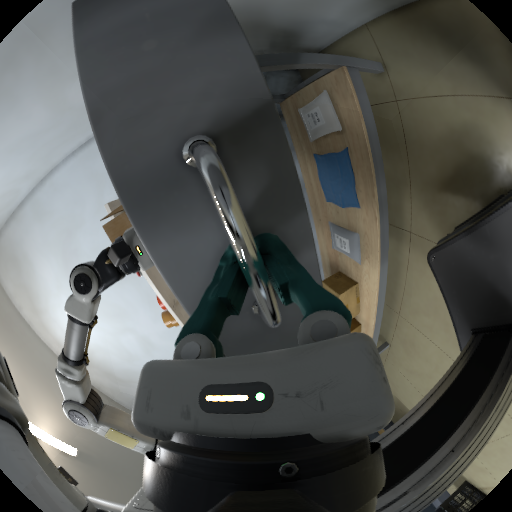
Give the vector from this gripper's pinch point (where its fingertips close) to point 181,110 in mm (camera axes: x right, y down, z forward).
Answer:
(-45, -84, -30)

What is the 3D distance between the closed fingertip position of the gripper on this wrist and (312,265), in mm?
66

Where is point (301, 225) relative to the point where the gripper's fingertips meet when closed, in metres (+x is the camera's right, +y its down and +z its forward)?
(0.035, -0.020, 0.025)

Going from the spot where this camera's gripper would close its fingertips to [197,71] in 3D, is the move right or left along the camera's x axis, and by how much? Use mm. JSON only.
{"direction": "left", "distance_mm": 36}

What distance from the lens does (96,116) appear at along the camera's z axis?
0.246 feet

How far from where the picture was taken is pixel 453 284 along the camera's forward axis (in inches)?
15.75

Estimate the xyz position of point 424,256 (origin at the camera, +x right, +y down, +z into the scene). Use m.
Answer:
(0.800, 0.002, 0.717)

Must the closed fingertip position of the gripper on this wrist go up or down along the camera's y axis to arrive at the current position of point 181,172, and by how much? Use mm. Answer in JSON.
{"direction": "up", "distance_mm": 47}

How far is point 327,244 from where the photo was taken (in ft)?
3.808

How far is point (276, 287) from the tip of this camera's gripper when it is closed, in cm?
3.7

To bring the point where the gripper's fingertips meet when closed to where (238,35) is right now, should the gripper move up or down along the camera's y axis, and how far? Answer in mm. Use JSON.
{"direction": "up", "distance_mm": 148}

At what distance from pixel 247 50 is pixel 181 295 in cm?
18.4

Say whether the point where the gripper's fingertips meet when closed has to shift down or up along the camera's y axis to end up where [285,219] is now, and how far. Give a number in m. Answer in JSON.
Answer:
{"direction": "up", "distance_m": 0.023}

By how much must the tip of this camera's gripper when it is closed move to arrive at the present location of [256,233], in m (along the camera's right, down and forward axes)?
(0.001, -0.012, 0.017)

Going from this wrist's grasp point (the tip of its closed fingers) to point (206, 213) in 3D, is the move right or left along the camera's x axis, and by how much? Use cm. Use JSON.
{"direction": "left", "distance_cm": 3.1}

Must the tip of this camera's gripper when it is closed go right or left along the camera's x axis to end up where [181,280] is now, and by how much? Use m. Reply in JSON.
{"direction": "left", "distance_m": 0.053}

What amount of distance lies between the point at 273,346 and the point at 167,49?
0.882 ft

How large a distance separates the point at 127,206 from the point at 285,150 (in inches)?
4.32

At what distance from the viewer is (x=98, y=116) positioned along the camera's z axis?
0.075 m

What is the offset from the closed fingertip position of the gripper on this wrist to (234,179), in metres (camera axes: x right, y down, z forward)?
(-0.013, -0.045, -0.002)
